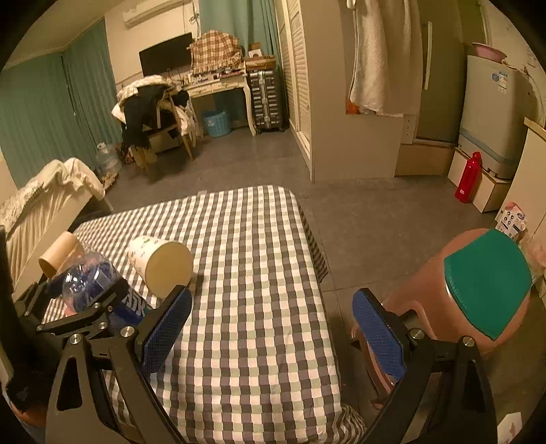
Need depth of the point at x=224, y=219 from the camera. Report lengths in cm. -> 32.3 centimeters.
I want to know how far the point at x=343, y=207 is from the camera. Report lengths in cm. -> 109.3 centimeters.
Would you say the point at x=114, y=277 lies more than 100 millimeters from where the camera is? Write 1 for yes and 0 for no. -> 1
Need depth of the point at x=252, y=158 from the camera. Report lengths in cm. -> 163.9 centimeters.
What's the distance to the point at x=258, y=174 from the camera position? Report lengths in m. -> 1.439 meters.
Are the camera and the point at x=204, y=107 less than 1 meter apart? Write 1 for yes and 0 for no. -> 0
